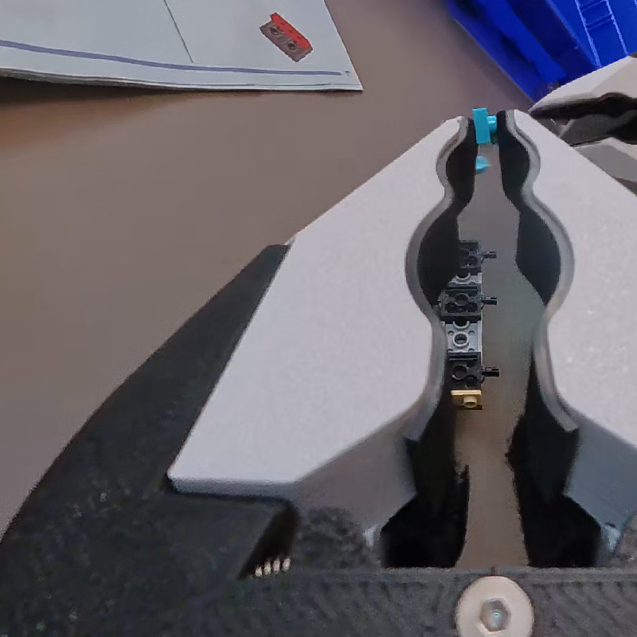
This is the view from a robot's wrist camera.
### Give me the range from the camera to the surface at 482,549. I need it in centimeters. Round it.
24 centimeters

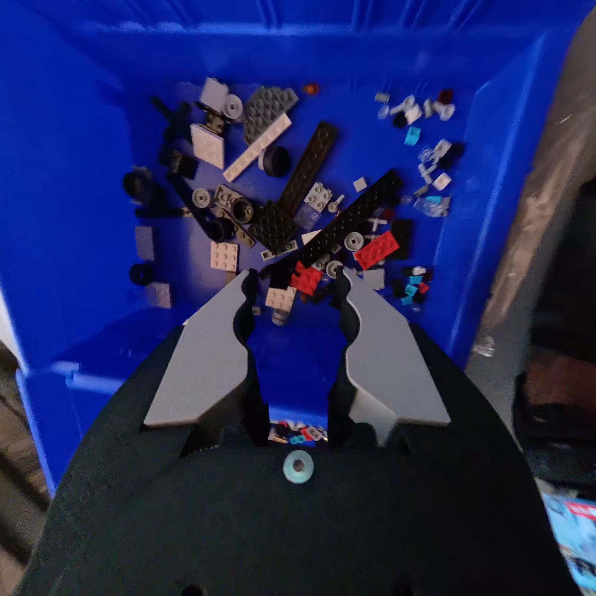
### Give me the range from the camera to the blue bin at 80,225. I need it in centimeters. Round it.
18 centimeters

